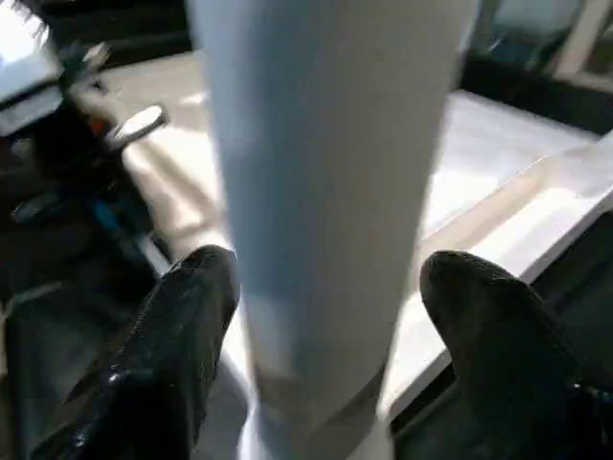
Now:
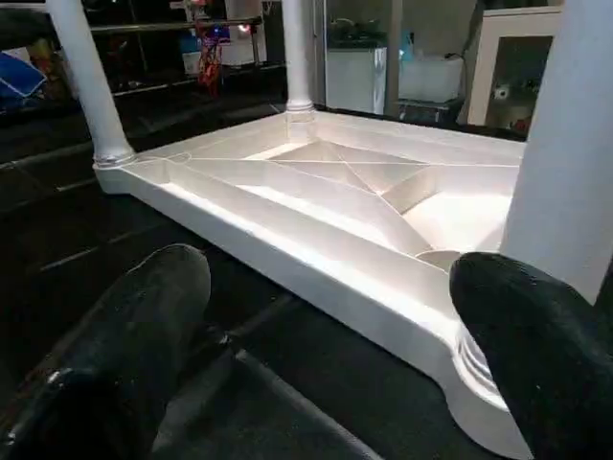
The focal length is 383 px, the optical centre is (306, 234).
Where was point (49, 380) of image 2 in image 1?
on the gripper
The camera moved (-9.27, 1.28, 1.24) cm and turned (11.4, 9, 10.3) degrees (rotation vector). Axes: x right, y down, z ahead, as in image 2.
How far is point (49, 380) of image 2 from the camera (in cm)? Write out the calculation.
Match in image 1: it moves with the camera, so can't triangulate
Estimated depth ≈ 5.7 cm
